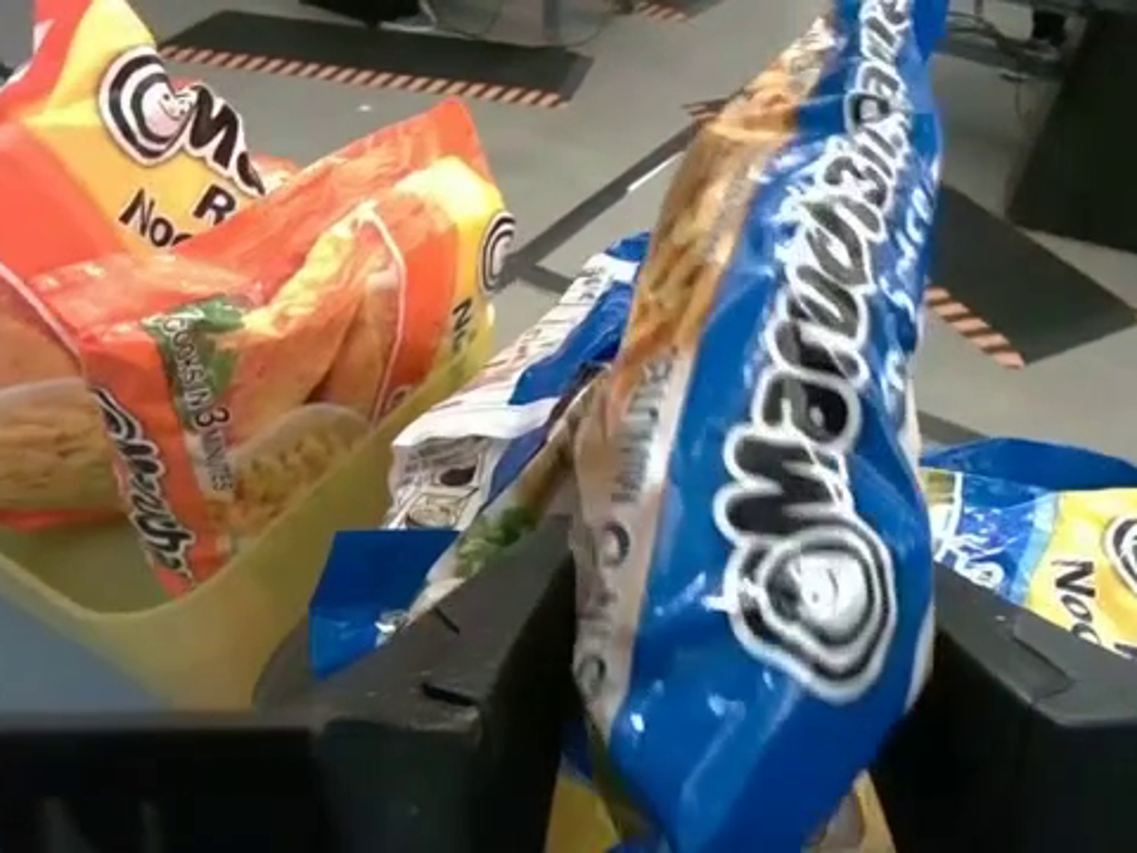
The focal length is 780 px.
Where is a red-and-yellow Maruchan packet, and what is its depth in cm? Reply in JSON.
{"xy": [257, 335], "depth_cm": 13.5}
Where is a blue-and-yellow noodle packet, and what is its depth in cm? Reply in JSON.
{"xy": [1078, 534], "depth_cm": 15.4}
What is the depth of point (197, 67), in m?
2.464
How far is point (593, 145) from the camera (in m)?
2.259
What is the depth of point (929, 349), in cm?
169.6
